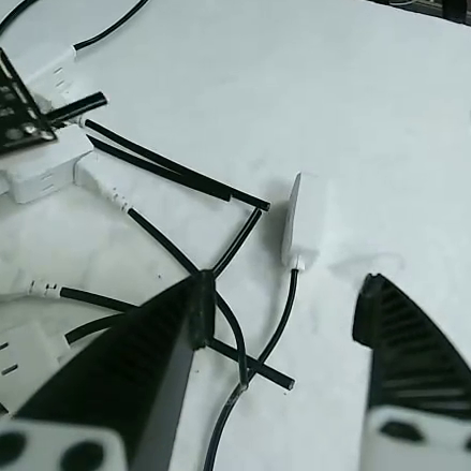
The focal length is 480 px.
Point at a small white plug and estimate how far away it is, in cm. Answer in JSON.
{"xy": [306, 219], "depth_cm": 26.0}
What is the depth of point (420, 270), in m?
0.285
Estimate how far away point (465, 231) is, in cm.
30.4
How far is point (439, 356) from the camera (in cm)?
9.7
